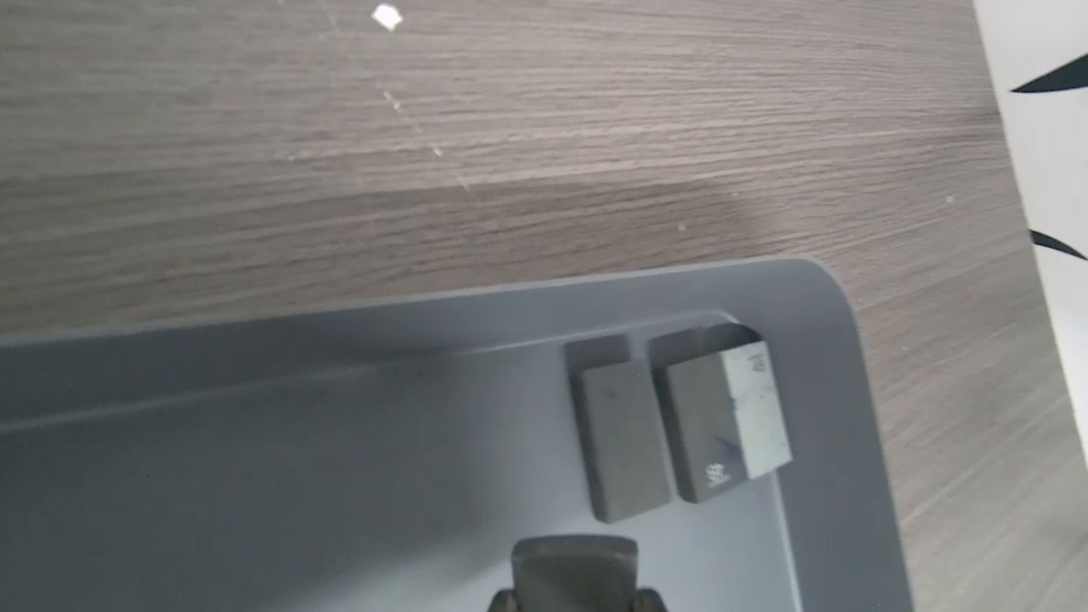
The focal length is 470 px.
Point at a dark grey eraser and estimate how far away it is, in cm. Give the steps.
Location: (614, 392)
Endpoints: (610, 365), (635, 514)
Size in the image = √((635 − 610)² + (514 − 365)²) = 151 px
Real size ≈ 4.6 cm
Distance from the camera = focal length × real size ÷ size in the image = 470 × 4.6 ÷ 151 = 14.3 cm
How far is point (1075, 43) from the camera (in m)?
0.341
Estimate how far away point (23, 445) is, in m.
0.097
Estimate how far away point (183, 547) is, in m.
0.106
